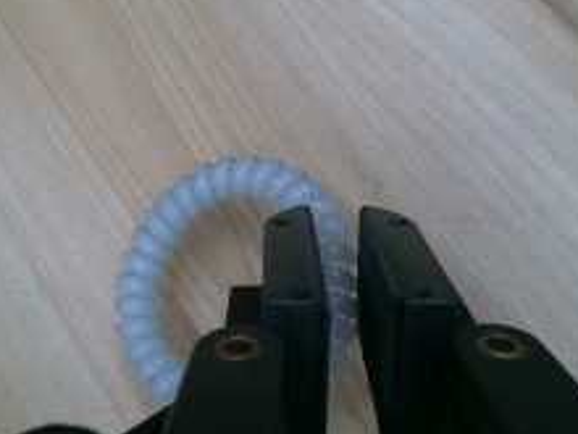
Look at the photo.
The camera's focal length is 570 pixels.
**What distance separates the spot at pixel (264,348) from the camera? Answer in a sentence.**
The camera sees the spot at pixel (264,348) at a depth of 70 millimetres.

**What's the camera depth reading for the spot at pixel (411,340)? Tell me briefly.**
The spot at pixel (411,340) sits 74 millimetres from the camera.

**Please report how much more distance separates the camera from the spot at pixel (353,35) than from the spot at pixel (421,380). Answer in a sentence.**
Seen from the camera, the spot at pixel (353,35) lies further off than the spot at pixel (421,380) by about 66 millimetres.

**depth from camera for the spot at pixel (537,180)
Answer in a sentence.**
Seen from the camera, the spot at pixel (537,180) lies at a depth of 130 millimetres.

